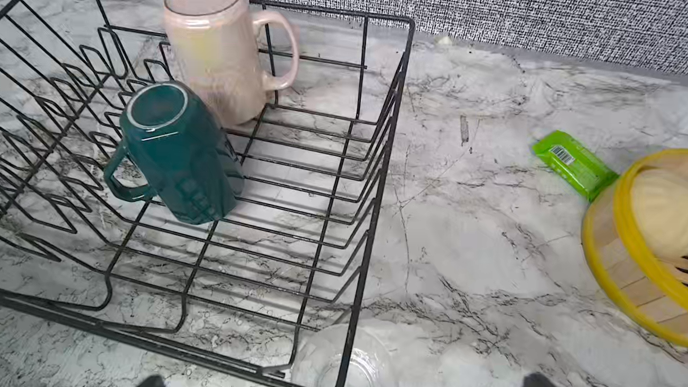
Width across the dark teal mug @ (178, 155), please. ~11.1 cm.
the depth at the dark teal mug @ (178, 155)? ~28.9 cm.
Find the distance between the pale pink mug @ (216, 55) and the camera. ~34.8 cm.
